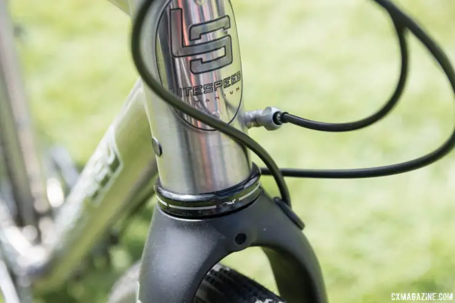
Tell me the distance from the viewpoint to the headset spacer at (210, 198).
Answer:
Approximately 16.5 inches.
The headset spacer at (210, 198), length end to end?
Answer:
It's 2.2 inches long.
